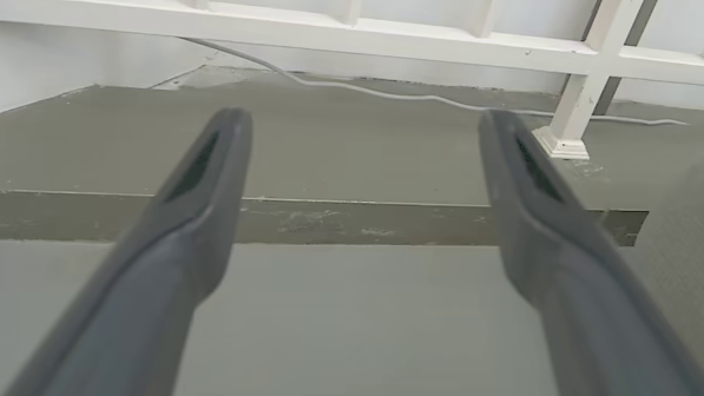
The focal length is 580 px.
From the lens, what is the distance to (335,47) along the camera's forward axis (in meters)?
0.732

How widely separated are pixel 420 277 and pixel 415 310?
0.055m

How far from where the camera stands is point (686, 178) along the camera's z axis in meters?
0.610

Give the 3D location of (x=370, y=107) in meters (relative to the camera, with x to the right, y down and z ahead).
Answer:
(0.031, -0.147, 0.930)

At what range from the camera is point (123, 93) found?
2.750 ft

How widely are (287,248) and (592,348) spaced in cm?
70.7

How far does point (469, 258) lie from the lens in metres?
0.816

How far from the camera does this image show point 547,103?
41.70 inches

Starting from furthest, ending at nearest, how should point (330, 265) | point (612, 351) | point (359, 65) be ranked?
point (359, 65) > point (330, 265) > point (612, 351)

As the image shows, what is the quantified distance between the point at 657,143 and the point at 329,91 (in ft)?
1.929

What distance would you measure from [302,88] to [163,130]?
0.251 m

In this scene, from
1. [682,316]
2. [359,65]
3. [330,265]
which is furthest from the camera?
[359,65]

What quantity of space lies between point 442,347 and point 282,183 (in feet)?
0.898

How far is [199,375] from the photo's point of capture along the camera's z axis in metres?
0.615

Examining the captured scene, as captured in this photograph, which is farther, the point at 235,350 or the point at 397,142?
the point at 397,142

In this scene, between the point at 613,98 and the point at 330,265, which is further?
the point at 613,98

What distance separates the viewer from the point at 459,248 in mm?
825

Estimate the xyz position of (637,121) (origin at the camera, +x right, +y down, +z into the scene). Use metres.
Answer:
(0.533, -0.141, 1.069)

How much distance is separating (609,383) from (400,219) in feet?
2.326

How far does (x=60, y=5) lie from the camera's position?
0.641 m

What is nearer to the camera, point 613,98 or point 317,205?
point 317,205

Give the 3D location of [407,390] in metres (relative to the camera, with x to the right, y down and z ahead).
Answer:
(0.058, 0.200, 0.648)

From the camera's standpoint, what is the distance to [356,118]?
90.1 centimetres
